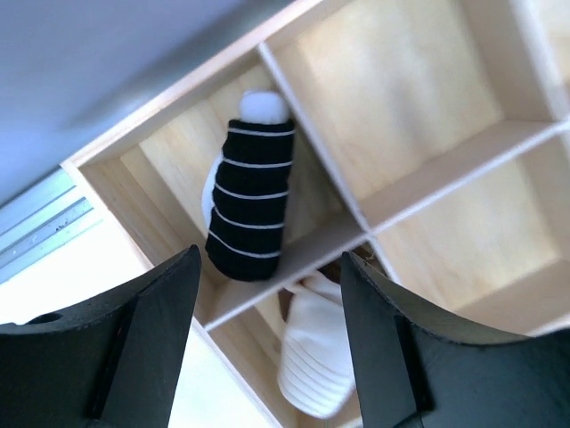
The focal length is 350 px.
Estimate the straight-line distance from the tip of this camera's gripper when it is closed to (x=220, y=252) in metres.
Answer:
0.06

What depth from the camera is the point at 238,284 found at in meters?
0.22

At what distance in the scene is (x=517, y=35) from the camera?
0.17m

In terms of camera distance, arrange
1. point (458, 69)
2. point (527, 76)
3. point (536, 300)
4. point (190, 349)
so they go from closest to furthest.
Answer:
1. point (527, 76)
2. point (458, 69)
3. point (536, 300)
4. point (190, 349)

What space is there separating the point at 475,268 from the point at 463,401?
8.38 inches

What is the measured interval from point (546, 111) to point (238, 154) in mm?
159

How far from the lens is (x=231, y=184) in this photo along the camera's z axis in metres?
0.18

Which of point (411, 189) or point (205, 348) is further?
point (205, 348)

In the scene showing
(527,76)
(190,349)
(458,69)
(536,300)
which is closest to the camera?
(527,76)

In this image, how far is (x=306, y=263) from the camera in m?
0.19

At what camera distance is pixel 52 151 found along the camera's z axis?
7.95 inches

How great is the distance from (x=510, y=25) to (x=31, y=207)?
1.037 feet

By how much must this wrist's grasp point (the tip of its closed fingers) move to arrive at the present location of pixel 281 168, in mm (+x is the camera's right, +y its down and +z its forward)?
(5, -43, 36)

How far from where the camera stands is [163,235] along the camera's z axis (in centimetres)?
21.2

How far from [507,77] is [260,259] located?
0.17 meters

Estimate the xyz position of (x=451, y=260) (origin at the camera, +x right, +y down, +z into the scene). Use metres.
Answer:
(0.115, 0.030, 0.237)

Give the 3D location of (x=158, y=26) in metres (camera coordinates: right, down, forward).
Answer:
(-0.049, -0.075, 0.136)

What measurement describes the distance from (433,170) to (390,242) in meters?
0.06

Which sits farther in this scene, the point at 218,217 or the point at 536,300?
the point at 536,300

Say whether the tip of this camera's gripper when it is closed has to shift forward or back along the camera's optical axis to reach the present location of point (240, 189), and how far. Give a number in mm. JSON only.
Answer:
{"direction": "forward", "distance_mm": 34}

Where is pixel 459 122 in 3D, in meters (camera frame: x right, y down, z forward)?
(0.107, -0.057, 0.211)

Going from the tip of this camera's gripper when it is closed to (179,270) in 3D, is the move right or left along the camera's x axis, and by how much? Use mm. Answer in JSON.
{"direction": "left", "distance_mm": 30}

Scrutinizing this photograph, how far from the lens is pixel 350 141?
0.21m

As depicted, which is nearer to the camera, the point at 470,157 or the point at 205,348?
the point at 470,157

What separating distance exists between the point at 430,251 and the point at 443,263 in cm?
1.4

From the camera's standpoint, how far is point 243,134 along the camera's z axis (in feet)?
0.60

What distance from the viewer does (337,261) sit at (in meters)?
0.20
